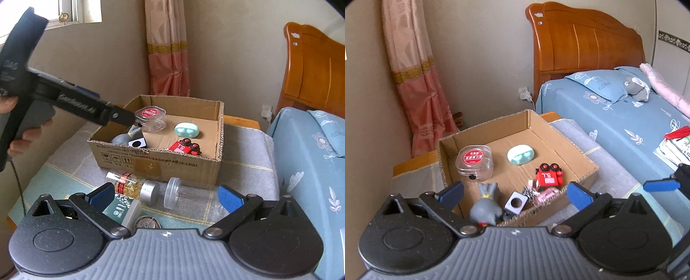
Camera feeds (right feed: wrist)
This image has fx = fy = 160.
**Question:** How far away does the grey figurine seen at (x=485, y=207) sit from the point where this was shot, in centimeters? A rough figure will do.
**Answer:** roughly 23cm

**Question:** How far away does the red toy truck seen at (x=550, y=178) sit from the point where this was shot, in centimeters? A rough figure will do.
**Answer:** roughly 28cm

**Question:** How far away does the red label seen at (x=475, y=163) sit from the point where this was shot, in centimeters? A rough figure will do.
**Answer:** roughly 31cm

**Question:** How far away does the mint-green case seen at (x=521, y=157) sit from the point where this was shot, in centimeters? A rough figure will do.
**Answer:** roughly 34cm

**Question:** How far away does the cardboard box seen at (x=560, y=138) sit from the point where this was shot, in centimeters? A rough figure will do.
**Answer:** roughly 33cm

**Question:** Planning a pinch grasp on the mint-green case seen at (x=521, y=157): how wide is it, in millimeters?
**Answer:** roughly 60mm

